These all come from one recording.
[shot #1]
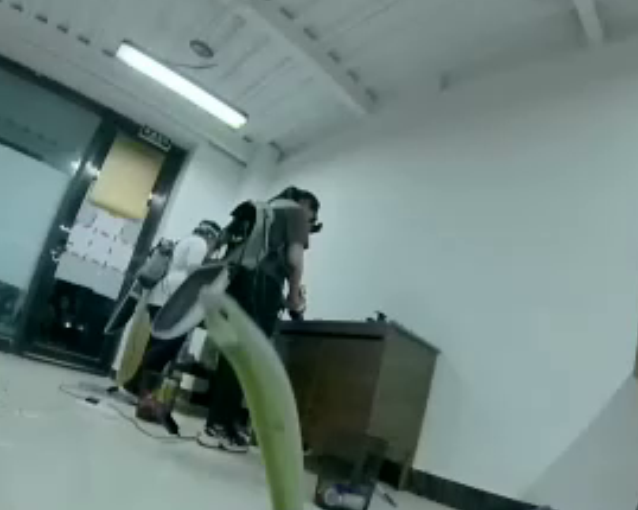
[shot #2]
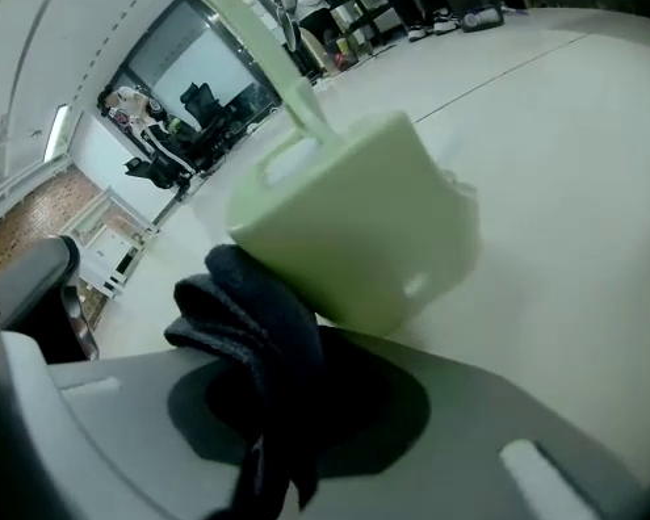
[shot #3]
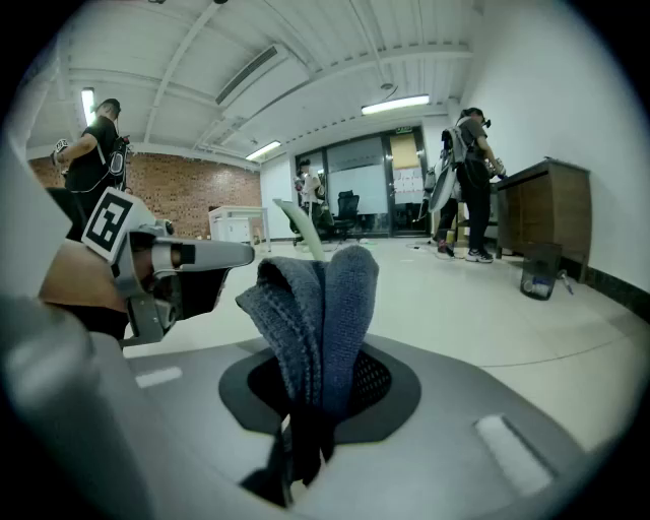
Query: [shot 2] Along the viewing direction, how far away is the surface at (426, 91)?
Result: 0.27 m
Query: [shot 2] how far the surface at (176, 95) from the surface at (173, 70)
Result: 0.43 m
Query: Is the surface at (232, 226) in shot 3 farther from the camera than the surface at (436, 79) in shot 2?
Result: yes
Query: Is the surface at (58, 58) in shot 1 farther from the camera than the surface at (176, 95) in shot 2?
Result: yes
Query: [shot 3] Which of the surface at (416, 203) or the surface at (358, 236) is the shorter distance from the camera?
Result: the surface at (416, 203)
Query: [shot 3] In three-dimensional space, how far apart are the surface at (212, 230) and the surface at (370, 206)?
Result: 3.31 m
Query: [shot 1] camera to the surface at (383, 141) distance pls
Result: 2.84 m
